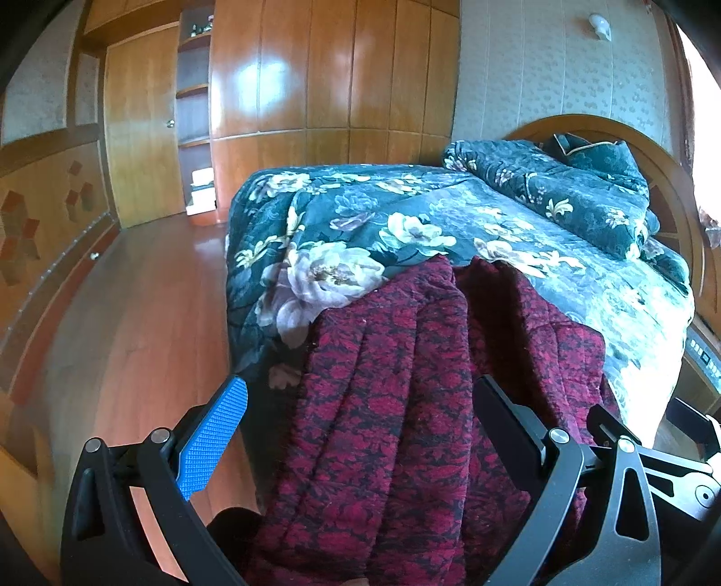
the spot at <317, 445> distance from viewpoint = 7 inches
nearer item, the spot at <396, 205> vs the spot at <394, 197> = the spot at <396, 205>
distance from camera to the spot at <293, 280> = 17 inches
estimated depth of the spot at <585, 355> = 10 inches
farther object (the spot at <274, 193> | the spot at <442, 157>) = the spot at <442, 157>
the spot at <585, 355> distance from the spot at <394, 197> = 28 inches
